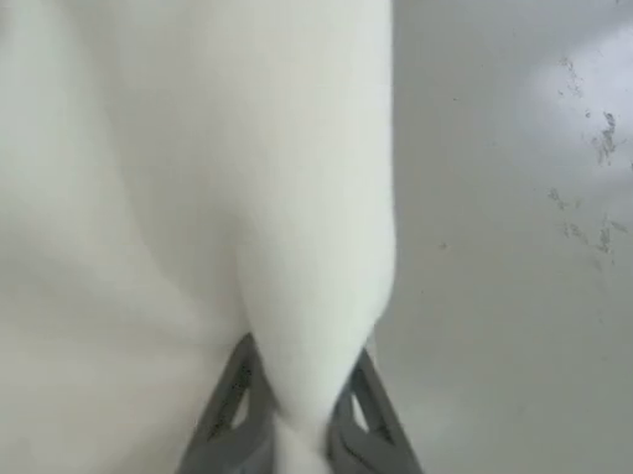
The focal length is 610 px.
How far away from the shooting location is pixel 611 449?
31.50 inches

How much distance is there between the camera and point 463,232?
0.758 m

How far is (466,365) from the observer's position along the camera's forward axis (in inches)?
27.63

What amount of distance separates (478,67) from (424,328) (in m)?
0.386

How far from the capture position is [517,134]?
86.5cm

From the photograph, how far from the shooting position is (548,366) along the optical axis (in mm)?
775

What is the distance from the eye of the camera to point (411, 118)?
762 millimetres

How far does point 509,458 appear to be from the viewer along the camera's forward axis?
0.700 m

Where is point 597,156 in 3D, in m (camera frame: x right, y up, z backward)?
(0.421, 0.119, -0.958)

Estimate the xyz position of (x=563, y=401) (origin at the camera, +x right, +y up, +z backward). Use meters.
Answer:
(0.311, -0.209, -0.774)

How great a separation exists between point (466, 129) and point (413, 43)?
127 mm

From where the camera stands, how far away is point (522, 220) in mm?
824

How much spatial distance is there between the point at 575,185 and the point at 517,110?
0.460ft

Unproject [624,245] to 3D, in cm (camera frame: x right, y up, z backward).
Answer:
(45.6, -1.5, -93.4)

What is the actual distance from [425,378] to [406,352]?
0.119ft

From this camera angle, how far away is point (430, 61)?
0.809 metres
